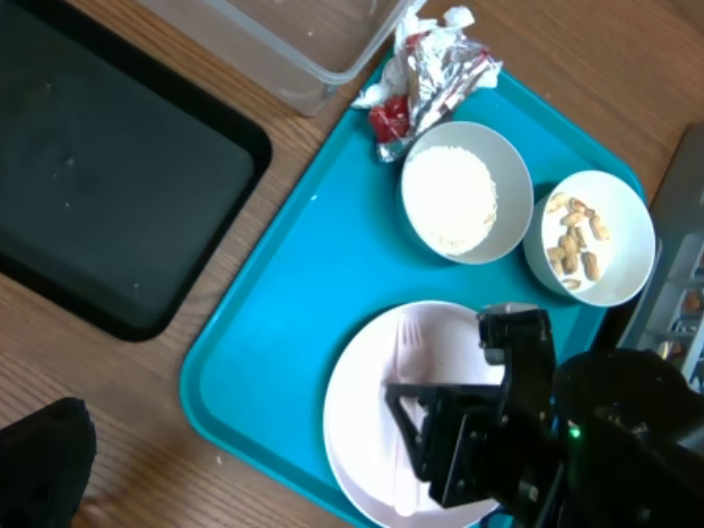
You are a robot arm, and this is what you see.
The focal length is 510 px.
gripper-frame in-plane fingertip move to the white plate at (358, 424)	Right by 1.7 cm, then down by 23.9 cm.
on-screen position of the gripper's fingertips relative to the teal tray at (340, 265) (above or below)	Below.
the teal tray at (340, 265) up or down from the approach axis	Down.
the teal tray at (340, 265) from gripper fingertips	34.0 cm.
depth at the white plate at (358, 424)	41.3 cm.
